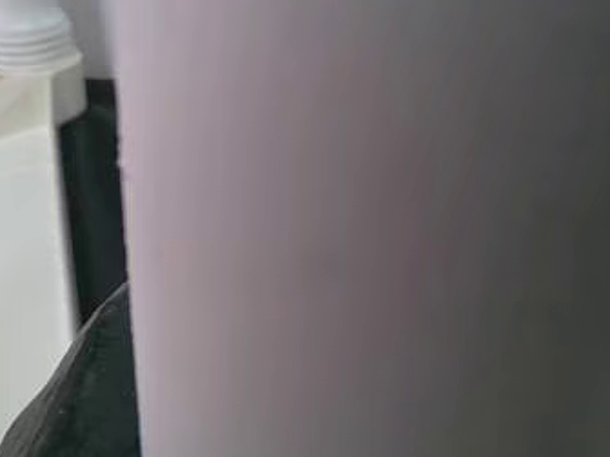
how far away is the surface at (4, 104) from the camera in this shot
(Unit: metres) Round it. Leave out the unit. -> 0.35
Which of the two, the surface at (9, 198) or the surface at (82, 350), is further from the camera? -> surface at (9, 198)
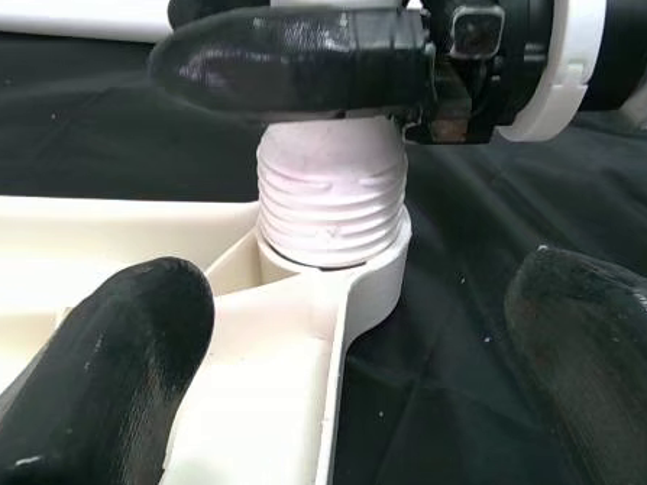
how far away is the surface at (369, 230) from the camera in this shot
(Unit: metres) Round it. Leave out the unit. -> 0.19
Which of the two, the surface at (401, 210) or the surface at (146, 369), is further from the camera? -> surface at (401, 210)
